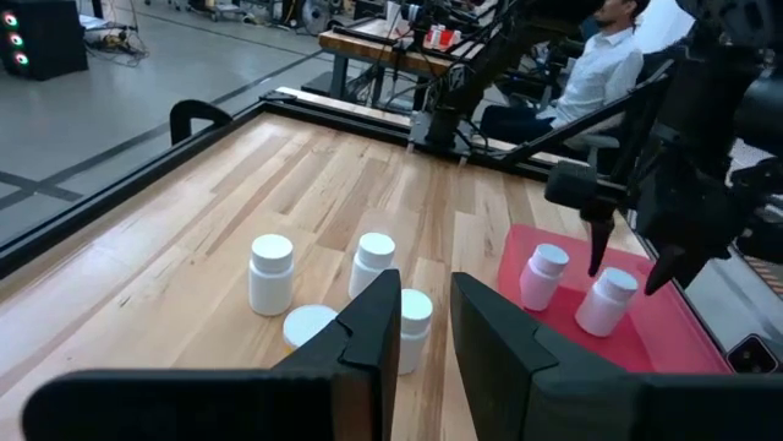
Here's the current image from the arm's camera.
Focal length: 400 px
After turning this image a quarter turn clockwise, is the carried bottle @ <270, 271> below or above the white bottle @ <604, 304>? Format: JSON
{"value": "above"}

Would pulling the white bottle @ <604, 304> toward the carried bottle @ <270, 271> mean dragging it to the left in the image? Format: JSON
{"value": "yes"}

